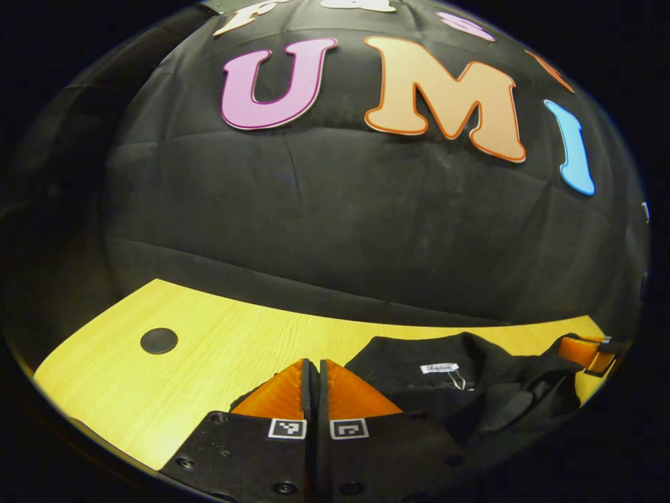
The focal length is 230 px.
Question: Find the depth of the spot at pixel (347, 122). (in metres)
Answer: About 0.32 metres

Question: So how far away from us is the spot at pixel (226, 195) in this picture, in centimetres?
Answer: About 39 centimetres

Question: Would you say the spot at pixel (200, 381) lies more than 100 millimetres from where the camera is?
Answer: Yes

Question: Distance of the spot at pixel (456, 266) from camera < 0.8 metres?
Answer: Yes

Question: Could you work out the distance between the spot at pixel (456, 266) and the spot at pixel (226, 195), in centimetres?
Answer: About 47 centimetres

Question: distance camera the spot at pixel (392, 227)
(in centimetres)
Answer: About 36 centimetres

